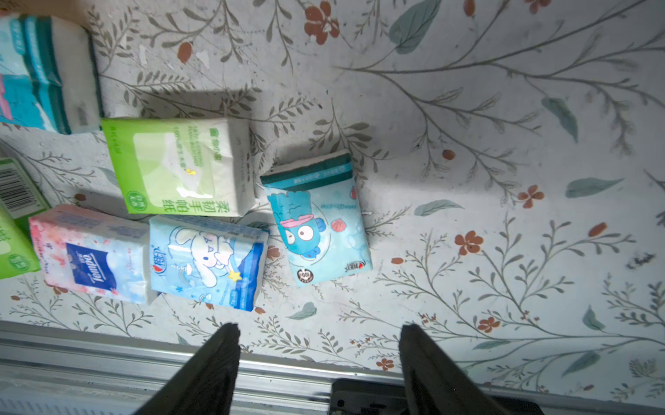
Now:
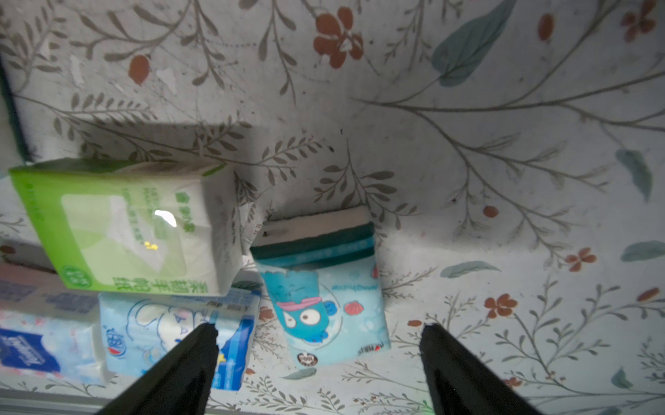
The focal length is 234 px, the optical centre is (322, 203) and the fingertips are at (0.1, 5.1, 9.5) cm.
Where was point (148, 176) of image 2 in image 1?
[191, 119]
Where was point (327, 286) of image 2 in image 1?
[317, 205]
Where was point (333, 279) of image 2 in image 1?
[321, 198]
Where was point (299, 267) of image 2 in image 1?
[296, 188]
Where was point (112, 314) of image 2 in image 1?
[158, 234]
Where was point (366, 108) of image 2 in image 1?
[344, 73]
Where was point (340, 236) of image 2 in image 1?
[325, 163]
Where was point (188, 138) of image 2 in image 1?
[216, 102]
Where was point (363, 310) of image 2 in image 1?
[346, 227]
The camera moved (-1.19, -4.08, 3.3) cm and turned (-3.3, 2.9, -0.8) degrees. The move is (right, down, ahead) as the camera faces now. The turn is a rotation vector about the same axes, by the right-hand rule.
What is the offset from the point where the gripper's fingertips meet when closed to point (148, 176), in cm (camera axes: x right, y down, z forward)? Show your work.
Match in image 1: (191, 119)
Lens distortion: small
Corrected for the turn = (191, 119) rotated by (3.3, -2.9, 0.8) degrees = (173, 99)
Disparity in y = 99 - 176 = -77 px
Pixels from centre = 99 - 203 = -104 px
Depth = (focal length × move down - pixels from centre × move ahead) / disparity = (234 × (-4.08) - (-104) × 3.3) / (-77) = (-954.72 - (-343.2)) / (-77) = -611.52 / (-77) = 7.9 cm
Right of the camera = (x - centre x) × depth / focal length = (148 - 322) × 7.9 / 234 = -5.9 cm
Down from the camera = (y - centre y) × depth / focal length = (176 - 203) × 7.9 / 234 = -0.9 cm
From the fingertips = (right, down, depth) - fingertips = (-5.9, -0.9, 7.9) - (0.1, 5.1, 9.5) = (-6.0, -6.0, -1.6) cm
Would the fingertips close on that exact spot? no
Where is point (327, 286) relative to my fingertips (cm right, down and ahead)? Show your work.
Match in image 1: (317, 205)
Lens distortion: small
Corrected for the turn = (317, 205) rotated by (3.3, -2.9, 0.8) degrees = (305, 191)
Disparity in y = 191 - 286 = -95 px
Pixels from centre = 191 - 203 = -12 px
Depth = (focal length × move down - pixels from centre × move ahead) / disparity = (234 × (-4.08) - (-12) × 3.3) / (-95) = (-954.72 - (-39.6)) / (-95) = -915.12 / (-95) = 9.6 cm
Right of the camera ≈ 0.2 cm
Down from the camera ≈ 3.2 cm
From the fingertips = (right, down, depth) - fingertips = (0.2, 3.2, 9.6) - (0.1, 5.1, 9.5) = (0.1, -1.9, 0.1) cm
Would the fingertips close on that exact spot? maybe
